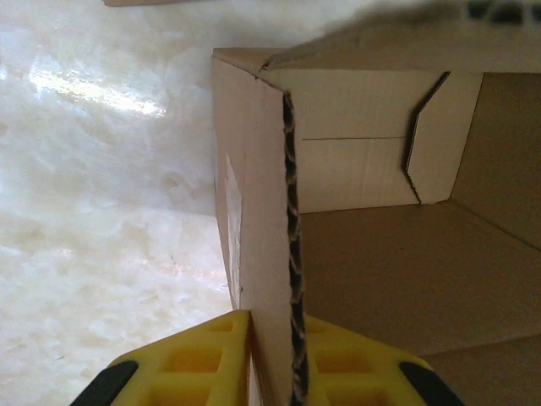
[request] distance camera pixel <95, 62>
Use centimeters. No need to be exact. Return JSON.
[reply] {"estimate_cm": 23}
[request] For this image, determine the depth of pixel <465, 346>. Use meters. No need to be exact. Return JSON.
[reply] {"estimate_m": 0.16}
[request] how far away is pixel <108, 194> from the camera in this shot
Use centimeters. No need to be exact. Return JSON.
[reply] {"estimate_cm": 26}
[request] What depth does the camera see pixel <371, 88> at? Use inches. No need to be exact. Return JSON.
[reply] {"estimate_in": 10}
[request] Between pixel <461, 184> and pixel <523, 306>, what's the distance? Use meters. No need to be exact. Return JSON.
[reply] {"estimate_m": 0.14}
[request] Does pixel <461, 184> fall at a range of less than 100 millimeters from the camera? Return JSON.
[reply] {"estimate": false}
